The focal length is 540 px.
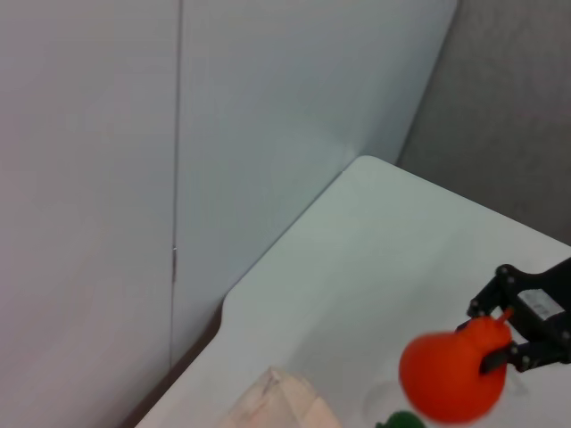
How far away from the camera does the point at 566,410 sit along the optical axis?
564 millimetres

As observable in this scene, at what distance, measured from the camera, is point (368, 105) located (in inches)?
30.83

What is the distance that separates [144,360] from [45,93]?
305mm

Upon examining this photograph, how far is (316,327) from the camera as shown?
23.57 inches

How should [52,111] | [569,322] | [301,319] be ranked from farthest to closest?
[301,319] > [569,322] > [52,111]

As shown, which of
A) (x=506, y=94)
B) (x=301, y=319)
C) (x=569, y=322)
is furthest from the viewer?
(x=506, y=94)

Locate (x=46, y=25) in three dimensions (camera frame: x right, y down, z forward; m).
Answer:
(-0.107, -0.088, 0.253)

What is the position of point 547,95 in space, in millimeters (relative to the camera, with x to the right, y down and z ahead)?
(475, -214, 974)

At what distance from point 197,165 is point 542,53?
768 mm

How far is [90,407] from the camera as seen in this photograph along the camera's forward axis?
454mm

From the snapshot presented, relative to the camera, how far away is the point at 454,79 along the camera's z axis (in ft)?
3.424

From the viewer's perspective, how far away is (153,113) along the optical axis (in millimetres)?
351

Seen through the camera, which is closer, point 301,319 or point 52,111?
point 52,111

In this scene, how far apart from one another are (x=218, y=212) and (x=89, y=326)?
0.513 ft

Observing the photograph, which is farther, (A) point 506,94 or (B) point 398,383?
(A) point 506,94

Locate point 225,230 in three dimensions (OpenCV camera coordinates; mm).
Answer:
(-53, 14, 533)

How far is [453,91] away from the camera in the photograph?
105.6cm

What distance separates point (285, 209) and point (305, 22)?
0.244 meters

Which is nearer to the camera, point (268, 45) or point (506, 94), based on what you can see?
point (268, 45)

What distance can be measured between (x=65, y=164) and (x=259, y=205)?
29.8 centimetres

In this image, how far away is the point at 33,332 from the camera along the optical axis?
13.52 inches

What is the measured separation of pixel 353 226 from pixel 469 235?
160mm

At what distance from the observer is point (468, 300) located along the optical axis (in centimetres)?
65.6
